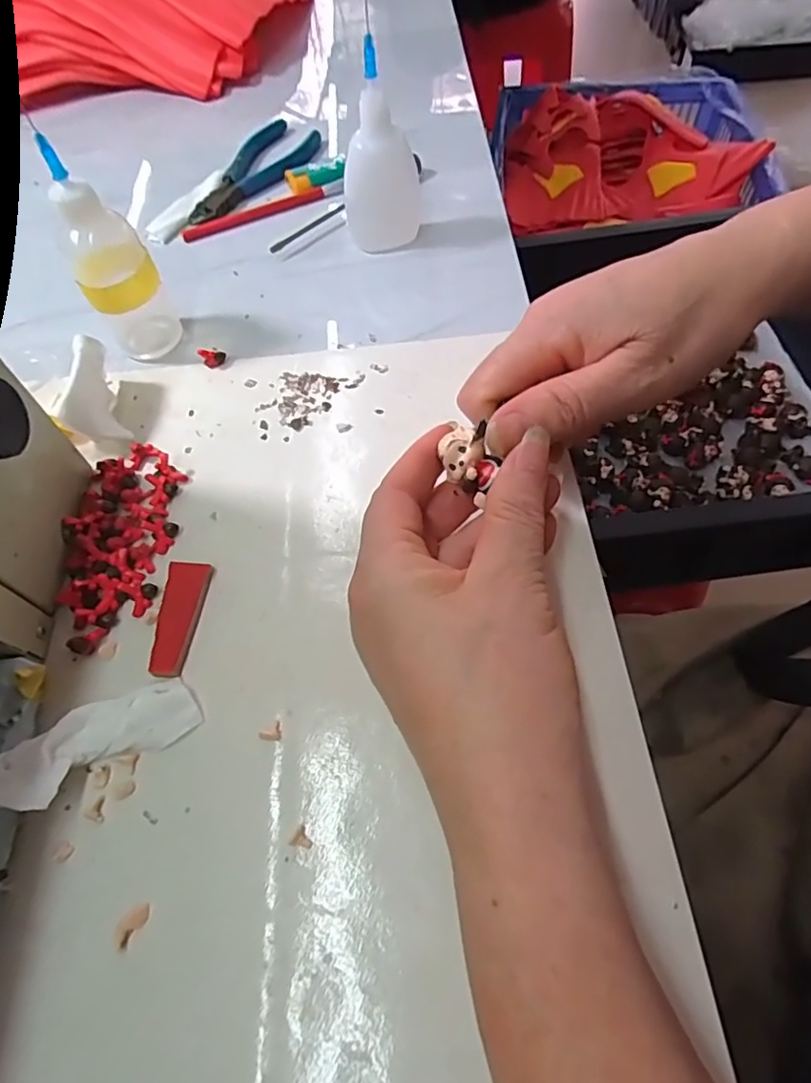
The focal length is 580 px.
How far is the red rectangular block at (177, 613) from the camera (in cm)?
24.3
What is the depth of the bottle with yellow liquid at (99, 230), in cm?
29.3
